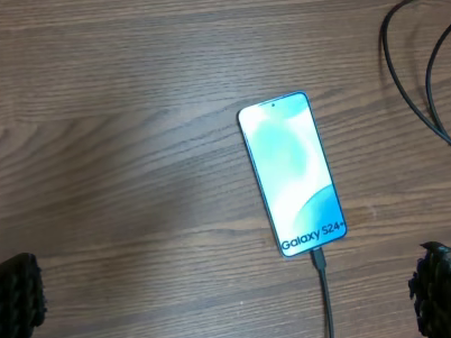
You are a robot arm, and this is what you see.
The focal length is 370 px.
[INFO] max dimension of the phone (inches): 6
[INFO] gripper opening for the phone (inches): 3
